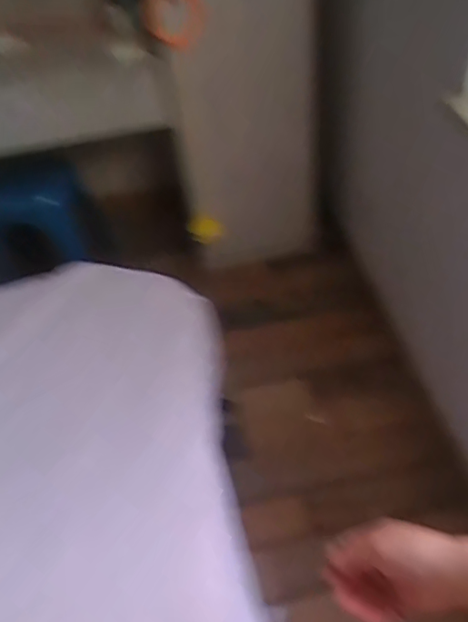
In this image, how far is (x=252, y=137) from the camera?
1.799 m

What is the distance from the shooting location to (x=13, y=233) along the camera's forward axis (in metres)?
1.941

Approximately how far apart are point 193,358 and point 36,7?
1.411m

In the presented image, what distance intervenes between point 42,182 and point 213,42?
749 millimetres

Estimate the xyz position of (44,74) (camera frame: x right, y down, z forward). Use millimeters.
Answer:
(-710, -892, 2098)

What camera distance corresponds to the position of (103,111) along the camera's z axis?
2209 mm

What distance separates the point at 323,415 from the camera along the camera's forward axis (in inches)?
60.93

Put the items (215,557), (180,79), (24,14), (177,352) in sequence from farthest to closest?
1. (24,14)
2. (180,79)
3. (177,352)
4. (215,557)

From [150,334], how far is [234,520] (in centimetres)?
46.1

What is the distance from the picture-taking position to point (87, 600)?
0.746 meters

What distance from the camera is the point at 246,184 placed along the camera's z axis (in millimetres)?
1935

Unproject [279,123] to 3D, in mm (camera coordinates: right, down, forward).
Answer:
(139, -575, 1709)

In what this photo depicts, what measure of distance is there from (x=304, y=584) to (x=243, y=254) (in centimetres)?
122.4

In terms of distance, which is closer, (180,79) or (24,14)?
(180,79)

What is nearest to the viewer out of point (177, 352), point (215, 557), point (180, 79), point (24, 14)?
point (215, 557)

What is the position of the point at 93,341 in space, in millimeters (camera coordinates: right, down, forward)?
(-297, 65, 1195)

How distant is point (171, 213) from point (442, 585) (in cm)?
170.0

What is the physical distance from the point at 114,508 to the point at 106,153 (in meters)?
1.282

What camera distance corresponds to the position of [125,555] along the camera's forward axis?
0.765m

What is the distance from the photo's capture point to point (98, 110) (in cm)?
220.8

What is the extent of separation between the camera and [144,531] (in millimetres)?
777

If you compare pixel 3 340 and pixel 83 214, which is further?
pixel 83 214
